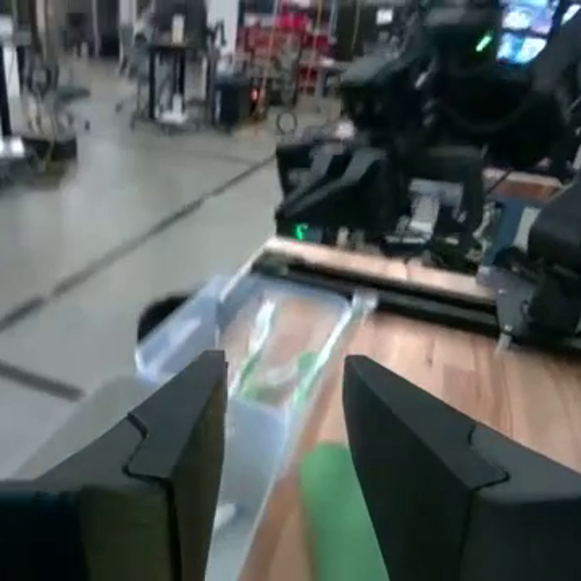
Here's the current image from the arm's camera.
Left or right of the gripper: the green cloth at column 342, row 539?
Right

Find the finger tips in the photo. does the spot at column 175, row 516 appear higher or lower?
Lower

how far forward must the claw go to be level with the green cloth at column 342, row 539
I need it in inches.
6.7 in

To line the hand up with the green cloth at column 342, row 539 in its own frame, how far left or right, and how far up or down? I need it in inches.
2.2 in right, 8.4 in down

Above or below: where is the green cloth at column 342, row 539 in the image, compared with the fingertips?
Below

